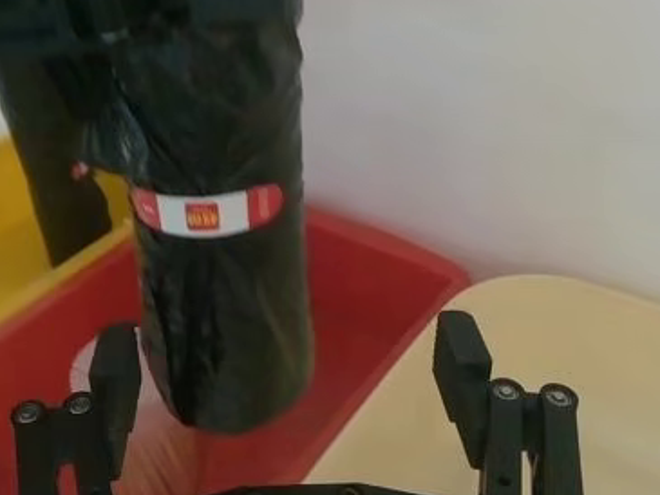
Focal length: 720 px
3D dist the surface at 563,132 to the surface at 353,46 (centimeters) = 11.4
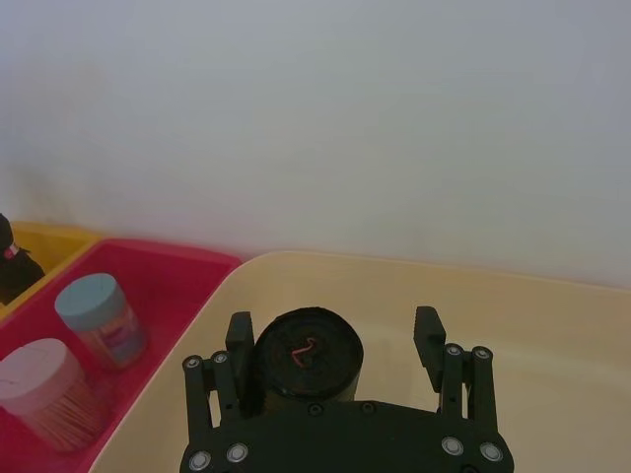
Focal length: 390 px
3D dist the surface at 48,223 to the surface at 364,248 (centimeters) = 39.7
